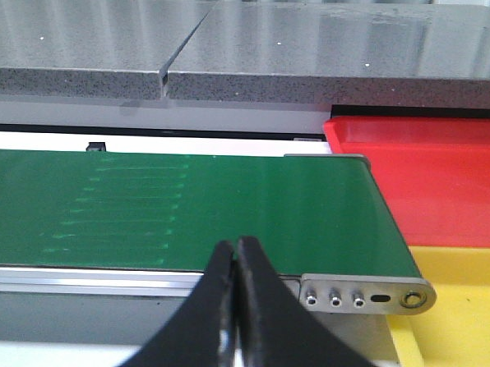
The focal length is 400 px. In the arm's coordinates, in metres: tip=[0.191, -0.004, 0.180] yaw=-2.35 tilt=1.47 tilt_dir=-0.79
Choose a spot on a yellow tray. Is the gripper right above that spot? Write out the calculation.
Yellow tray: at (453, 334)
Where the gripper would land: below the image
Offset right in the image: about 0.156 m
Offset up in the image: about 0.115 m
Image right, in the arm's axes = (cos(yaw), sin(yaw)) = (cos(-2.35), sin(-2.35)) = (-0.703, -0.711)
Image up, in the arm's axes = (-sin(yaw), cos(yaw)) = (0.711, -0.703)
Move = offset right * image right + offset up * image up = 0.156 * (-0.703, -0.711) + 0.115 * (0.711, -0.703) = (-0.028, -0.192) m
New position = tip + move = (0.191, -0.004) + (-0.028, -0.192) = (0.163, -0.196) m
Distance to move = sqrt((-0.028)^2 + (-0.192)^2) = 0.194 m
Lined up (within 0.02 m)? 0.194 >= 0.02, so no
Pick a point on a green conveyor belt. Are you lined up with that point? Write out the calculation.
Green conveyor belt: at (49, 208)
Where the gripper would land: below the image
Offset right in the image: about -0.140 m
Offset up in the image: about 0.168 m
Image right, in the arm's axes = (cos(yaw), sin(yaw)) = (cos(-2.35), sin(-2.35)) = (-0.703, -0.711)
Image up, in the arm's axes = (-sin(yaw), cos(yaw)) = (0.711, -0.703)
Move = offset right * image right + offset up * image up = -0.140 * (-0.703, -0.711) + 0.168 * (0.711, -0.703) = (0.218, -0.019) m
New position = tip + move = (0.191, -0.004) + (0.218, -0.019) = (0.409, -0.023) m
Distance to move = sqrt(0.218^2 + (-0.019)^2) = 0.219 m
Lined up (within 0.02 m)? 0.219 >= 0.02, so no
